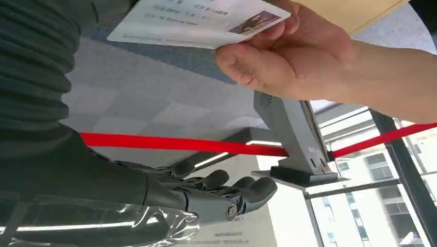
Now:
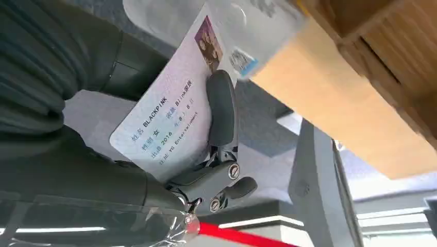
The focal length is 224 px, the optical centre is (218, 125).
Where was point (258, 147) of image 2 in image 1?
[221, 76]
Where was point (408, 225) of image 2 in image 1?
[357, 124]
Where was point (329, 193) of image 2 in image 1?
[289, 99]
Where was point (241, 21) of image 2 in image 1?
out of view
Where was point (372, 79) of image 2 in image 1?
out of view
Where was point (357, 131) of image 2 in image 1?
out of view
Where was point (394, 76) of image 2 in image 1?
out of view
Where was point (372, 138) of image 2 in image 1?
out of view
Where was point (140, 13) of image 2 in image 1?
out of view
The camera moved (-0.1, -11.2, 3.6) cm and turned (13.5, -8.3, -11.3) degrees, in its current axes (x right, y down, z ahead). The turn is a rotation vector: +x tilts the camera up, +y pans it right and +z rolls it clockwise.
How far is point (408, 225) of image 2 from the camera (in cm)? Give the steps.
In image 1: (357, 124)
Lens distortion: small
Without the rotation = (357, 124) rotated by (-13.5, 8.3, 11.3) degrees = (406, 216)
Parallax in y = 216 - 225 = -9 px, too small to triangulate
Depth by eye: about 274.2 cm
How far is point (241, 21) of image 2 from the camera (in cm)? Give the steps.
In image 1: out of view, so can't triangulate
Depth by eye: about 16.6 cm
